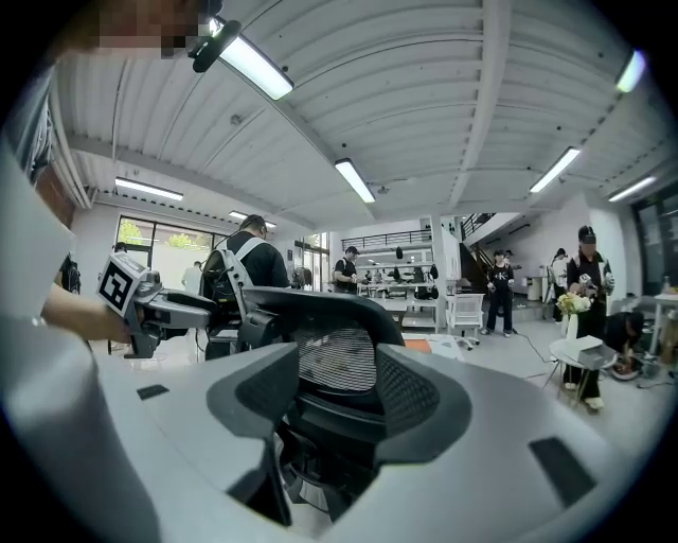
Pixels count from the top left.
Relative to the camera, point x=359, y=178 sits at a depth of 201 cm.
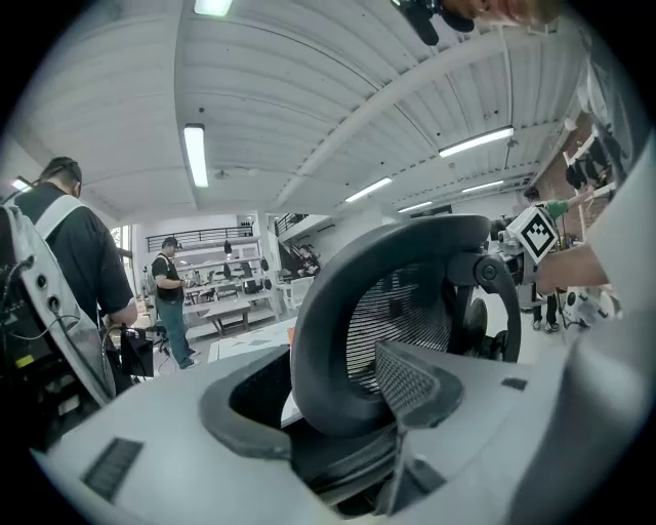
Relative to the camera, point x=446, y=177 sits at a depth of 323 cm.
